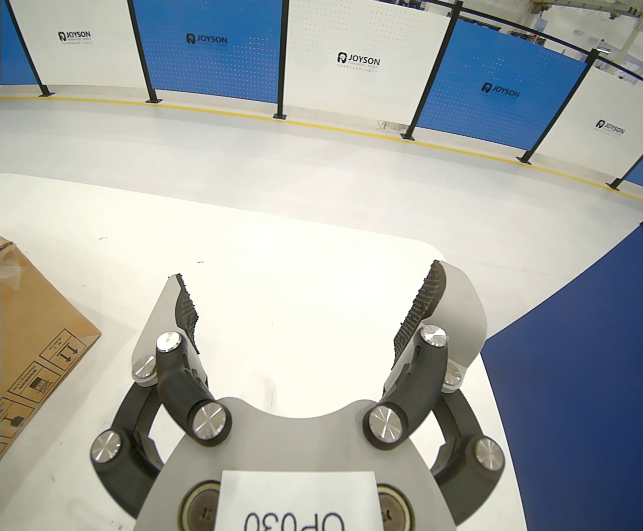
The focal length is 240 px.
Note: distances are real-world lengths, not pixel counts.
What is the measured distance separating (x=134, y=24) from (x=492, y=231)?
3538 mm

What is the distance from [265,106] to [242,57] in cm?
46.5

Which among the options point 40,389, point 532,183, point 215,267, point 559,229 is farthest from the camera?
point 532,183

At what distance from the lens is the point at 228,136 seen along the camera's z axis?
83.83 inches

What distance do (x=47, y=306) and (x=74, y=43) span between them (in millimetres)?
3649

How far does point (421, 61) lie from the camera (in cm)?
204.2

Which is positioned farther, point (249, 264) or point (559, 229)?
point (559, 229)

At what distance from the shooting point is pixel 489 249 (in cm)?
148.3

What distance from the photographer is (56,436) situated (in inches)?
9.04

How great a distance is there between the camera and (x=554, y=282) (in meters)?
1.359

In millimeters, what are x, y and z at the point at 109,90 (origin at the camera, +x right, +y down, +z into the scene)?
(-2104, -1898, 2511)

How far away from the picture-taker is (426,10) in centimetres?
180.9

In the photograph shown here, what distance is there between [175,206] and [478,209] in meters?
2.061

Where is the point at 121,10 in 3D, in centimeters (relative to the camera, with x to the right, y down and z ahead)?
(-166.5, -234.5, 200.5)

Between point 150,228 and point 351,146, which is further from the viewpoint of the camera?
point 351,146

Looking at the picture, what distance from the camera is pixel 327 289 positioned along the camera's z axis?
38.0cm

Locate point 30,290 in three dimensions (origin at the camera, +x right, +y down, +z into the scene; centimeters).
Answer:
(-26.3, 2.4, 22.5)

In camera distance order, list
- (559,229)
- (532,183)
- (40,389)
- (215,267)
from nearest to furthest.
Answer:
1. (40,389)
2. (215,267)
3. (559,229)
4. (532,183)

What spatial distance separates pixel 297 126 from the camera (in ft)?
7.889

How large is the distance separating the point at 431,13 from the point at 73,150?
307.1cm

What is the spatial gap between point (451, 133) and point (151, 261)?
3056mm

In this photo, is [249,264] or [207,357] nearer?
[207,357]

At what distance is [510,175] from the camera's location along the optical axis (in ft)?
7.354
